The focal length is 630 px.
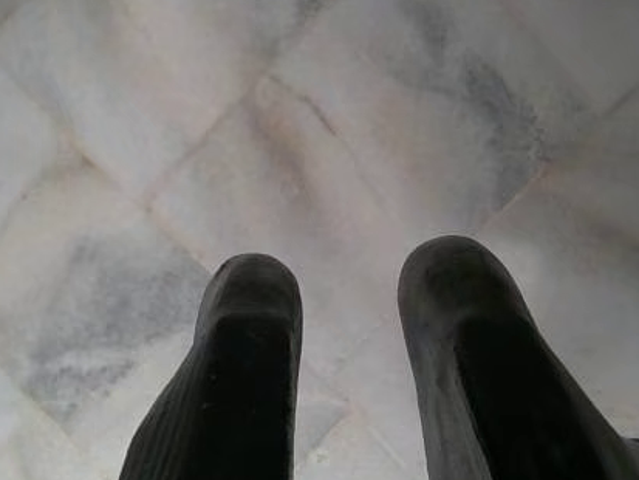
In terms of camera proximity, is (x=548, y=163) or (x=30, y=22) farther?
(x=30, y=22)

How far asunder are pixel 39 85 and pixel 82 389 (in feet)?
1.14

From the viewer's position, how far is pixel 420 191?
652 mm

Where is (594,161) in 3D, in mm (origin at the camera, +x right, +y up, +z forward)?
(274, 78, 630)

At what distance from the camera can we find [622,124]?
62.8cm

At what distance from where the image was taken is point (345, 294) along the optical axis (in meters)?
0.66

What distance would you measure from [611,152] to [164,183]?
46.5 centimetres

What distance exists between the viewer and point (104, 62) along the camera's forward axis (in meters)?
0.70

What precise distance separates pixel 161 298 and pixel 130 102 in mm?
219

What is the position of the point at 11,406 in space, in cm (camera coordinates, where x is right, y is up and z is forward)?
(-35.2, -19.0, 70.6)

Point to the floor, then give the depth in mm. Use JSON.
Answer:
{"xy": [44, 113], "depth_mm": 712}

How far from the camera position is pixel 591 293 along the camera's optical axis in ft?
2.05

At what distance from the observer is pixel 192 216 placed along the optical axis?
0.68 meters

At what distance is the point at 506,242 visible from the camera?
25.14 inches

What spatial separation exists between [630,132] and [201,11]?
1.524 feet

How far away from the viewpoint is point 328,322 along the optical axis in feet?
2.16
